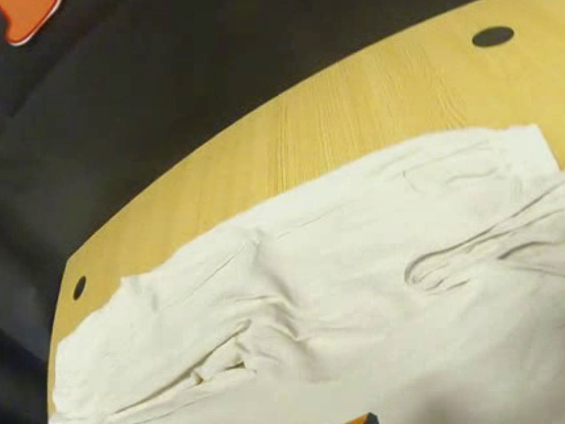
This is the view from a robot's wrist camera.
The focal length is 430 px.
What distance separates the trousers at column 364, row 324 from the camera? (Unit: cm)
29.4 centimetres

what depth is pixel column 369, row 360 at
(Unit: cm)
27.1 centimetres

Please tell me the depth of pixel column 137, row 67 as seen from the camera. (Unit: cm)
59.0 centimetres

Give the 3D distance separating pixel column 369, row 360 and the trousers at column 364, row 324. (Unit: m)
0.032 metres

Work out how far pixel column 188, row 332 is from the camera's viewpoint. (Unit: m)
0.421 metres

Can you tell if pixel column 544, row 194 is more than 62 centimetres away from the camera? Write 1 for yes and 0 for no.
0

